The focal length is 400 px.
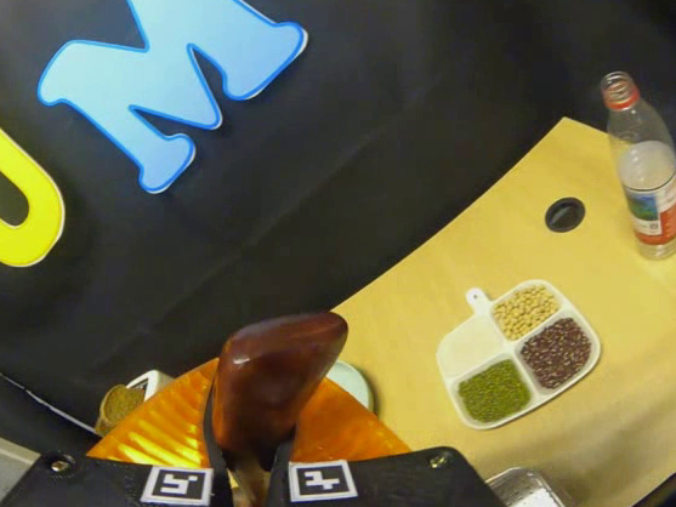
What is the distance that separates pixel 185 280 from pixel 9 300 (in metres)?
0.433

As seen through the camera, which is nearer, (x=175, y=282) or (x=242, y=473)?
(x=242, y=473)

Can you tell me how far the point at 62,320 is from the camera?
661 millimetres

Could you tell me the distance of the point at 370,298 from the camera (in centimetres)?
60.6

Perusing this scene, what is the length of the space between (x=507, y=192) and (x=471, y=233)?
90 mm

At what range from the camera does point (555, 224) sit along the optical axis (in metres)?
0.443

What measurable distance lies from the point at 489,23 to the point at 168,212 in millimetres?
607

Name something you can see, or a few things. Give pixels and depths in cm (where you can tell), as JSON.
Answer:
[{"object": "clear plastic bottle", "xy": [645, 170]}, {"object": "wooden spoon", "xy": [267, 383], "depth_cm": 8.4}, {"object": "white divided dish", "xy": [520, 352], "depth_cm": 37.4}]

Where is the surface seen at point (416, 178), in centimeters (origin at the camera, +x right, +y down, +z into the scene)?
(12.3, -12.3, 57.7)

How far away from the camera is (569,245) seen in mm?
411

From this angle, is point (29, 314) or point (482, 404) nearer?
point (482, 404)

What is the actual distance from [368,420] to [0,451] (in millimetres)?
547

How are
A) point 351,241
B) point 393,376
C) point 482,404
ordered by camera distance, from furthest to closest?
point 351,241
point 393,376
point 482,404

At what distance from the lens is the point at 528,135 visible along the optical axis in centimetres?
55.6

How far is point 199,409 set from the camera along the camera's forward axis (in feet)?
0.336

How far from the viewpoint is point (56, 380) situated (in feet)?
2.345

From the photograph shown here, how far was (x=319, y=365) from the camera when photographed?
3.44 inches

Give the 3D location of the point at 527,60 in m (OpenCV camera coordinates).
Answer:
(0.318, -0.313, 0.487)
